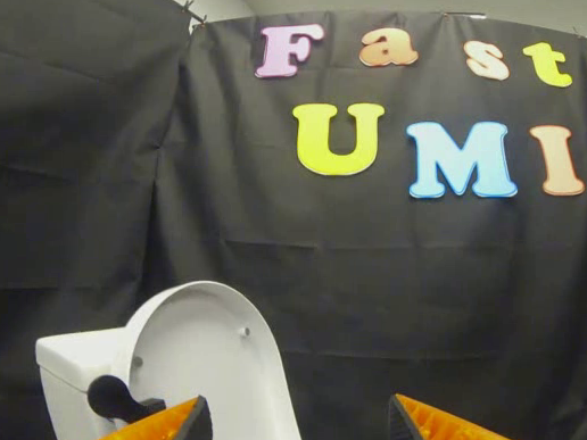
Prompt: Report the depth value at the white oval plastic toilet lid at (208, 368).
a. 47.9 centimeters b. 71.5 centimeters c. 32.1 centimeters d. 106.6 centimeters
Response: a. 47.9 centimeters

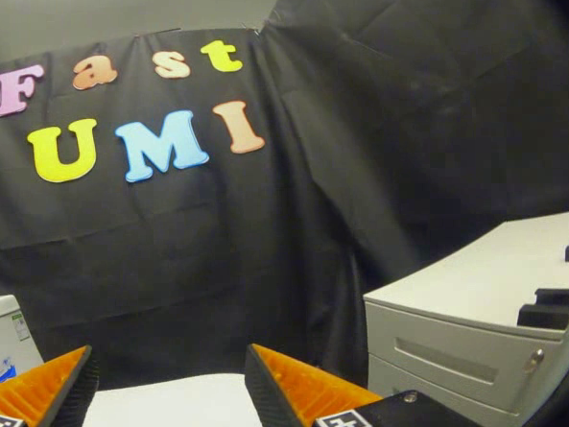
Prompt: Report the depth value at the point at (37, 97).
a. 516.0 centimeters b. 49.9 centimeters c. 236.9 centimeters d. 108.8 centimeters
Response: d. 108.8 centimeters

